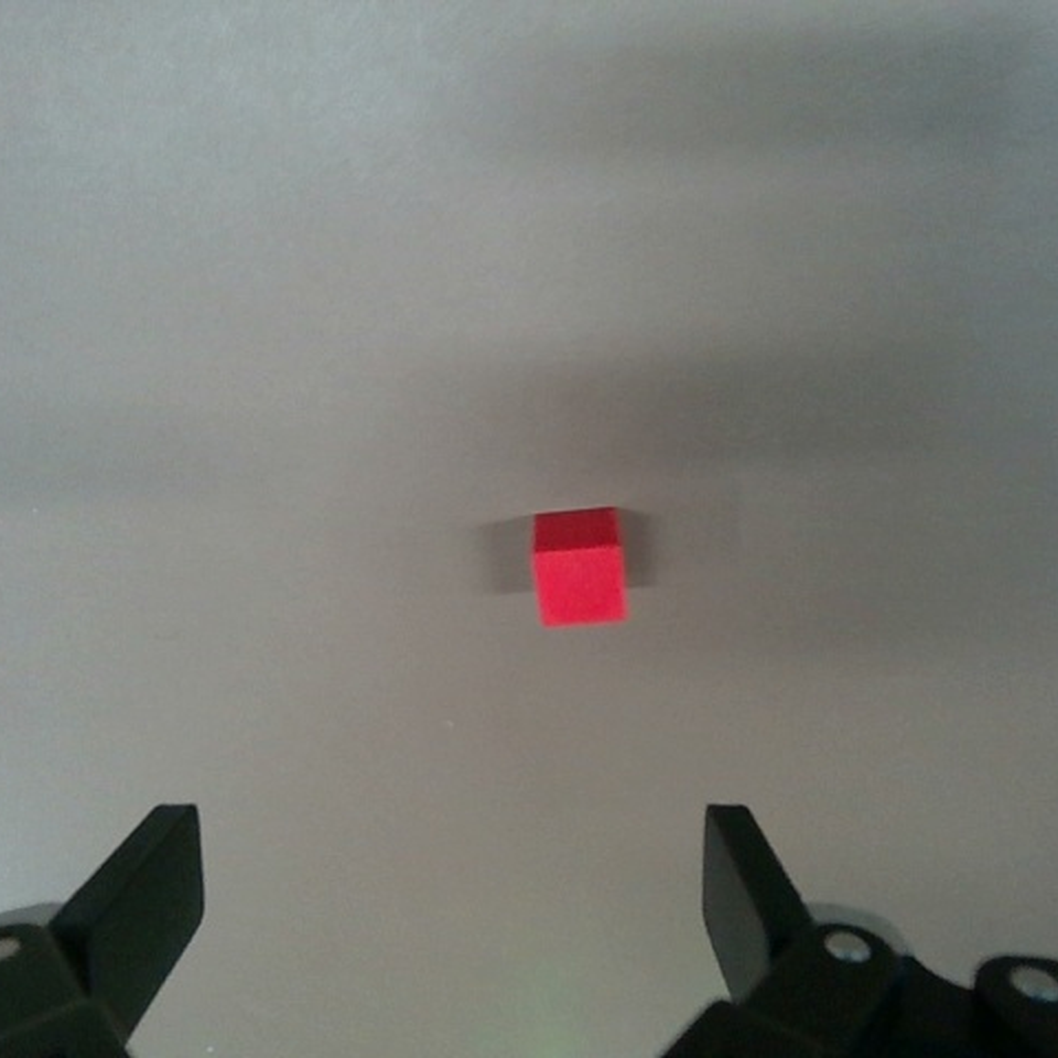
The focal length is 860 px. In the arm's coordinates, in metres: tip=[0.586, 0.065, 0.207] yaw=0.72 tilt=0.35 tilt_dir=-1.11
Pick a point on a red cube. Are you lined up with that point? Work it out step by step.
Red cube: pixel (576, 552)
Spot straight below the gripper: (526, 477)
Offset right in the picture ≈ 0.022 m
Offset up in the picture ≈ -0.019 m
Picture right, in the arm's axes = (cos(yaw), sin(yaw)) = (cos(0.72), sin(0.72)) = (0.752, 0.659)
Picture up, in the arm's axes = (-sin(yaw), cos(yaw)) = (-0.659, 0.752)
Move = offset right × picture right + offset up × picture up = 0.022 × (0.752, 0.659) + (-0.019) × (-0.659, 0.752) = (0.029, 0.000) m
Target = tip + move = (0.586, 0.065) + (0.029, 0.000) = (0.615, 0.065) m
Distance to move = √(0.029² + 0.000²) = 0.029 m
Lined up (within 0.02 m)? 0.029 ≥ 0.02, so no
